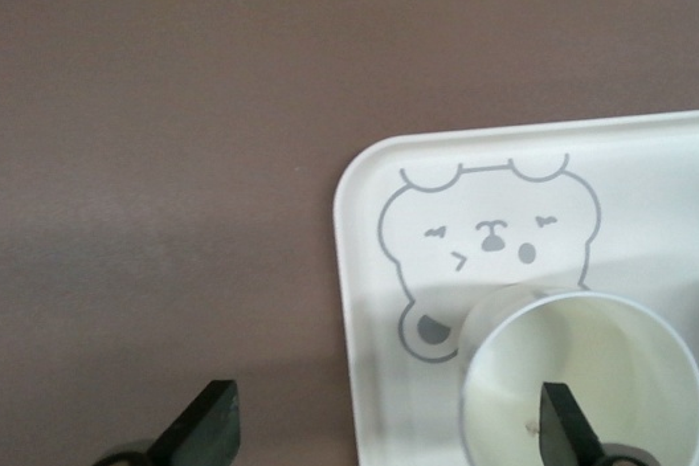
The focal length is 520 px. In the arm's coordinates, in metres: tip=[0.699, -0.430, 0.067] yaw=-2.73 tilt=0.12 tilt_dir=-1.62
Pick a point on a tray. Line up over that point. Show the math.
Tray: at (695, 213)
Spot straight below the gripper: (391, 354)
Error right in the image: about 0.145 m
Error up in the image: about 0.061 m
Image right, in the arm's axes = (cos(yaw), sin(yaw)) = (cos(-2.73), sin(-2.73)) = (-0.916, -0.400)
Image up, in the arm's axes = (-sin(yaw), cos(yaw)) = (0.400, -0.916)
Move = error right * image right + error up * image up = 0.145 * (-0.916, -0.400) + 0.061 * (0.400, -0.916) = (-0.108, -0.114) m
New position = tip + move = (0.699, -0.430) + (-0.108, -0.114) = (0.591, -0.544) m
Distance to move = sqrt((-0.108)^2 + (-0.114)^2) = 0.157 m
Lined up to begin with (within 0.02 m)? 0.157 >= 0.02, so no
